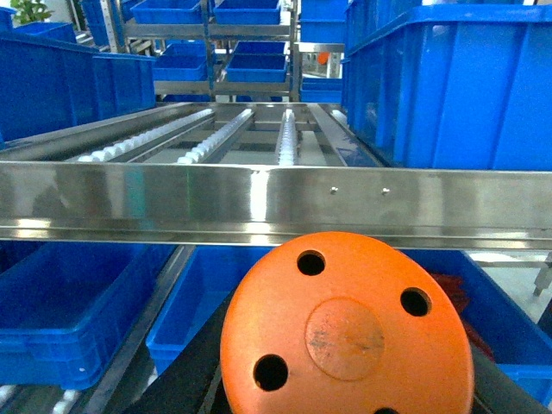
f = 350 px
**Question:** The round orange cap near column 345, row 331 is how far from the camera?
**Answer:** Around 6.5cm

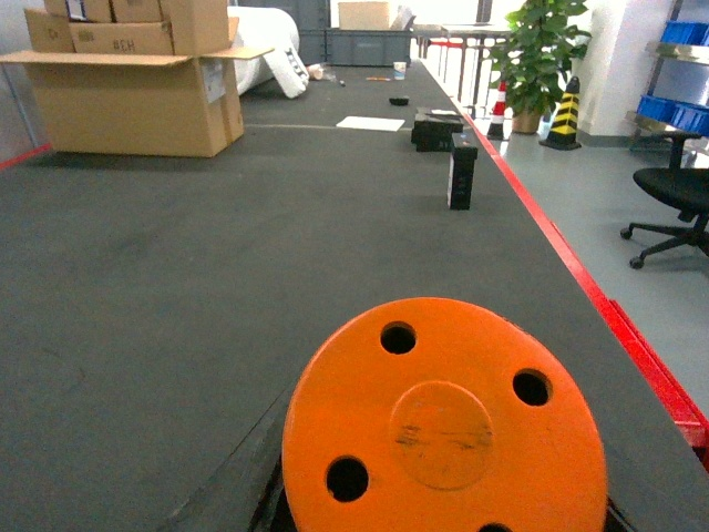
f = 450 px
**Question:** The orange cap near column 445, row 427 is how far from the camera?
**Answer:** Around 6.5cm

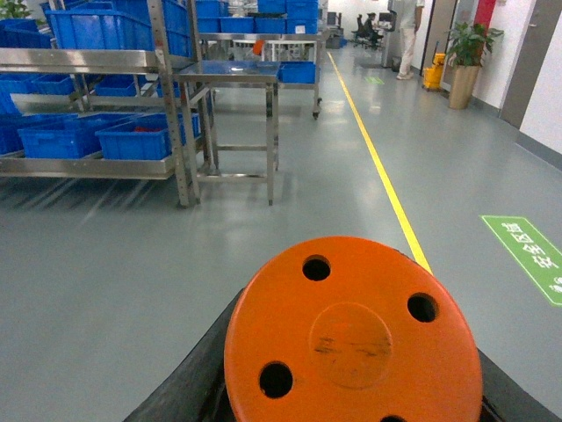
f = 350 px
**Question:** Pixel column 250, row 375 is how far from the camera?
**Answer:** Around 6.4cm

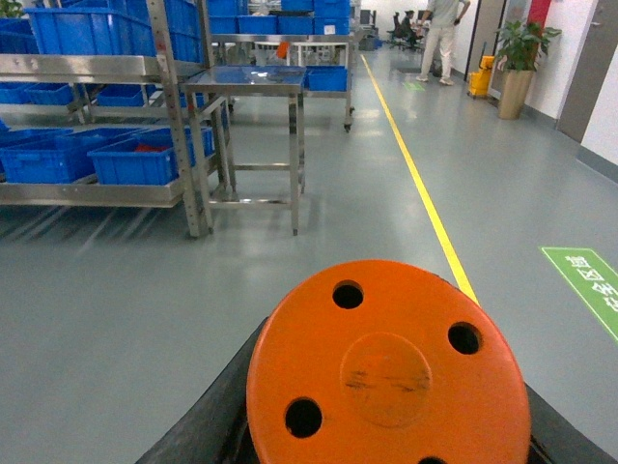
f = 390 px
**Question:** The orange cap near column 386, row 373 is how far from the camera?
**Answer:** Around 6.6cm

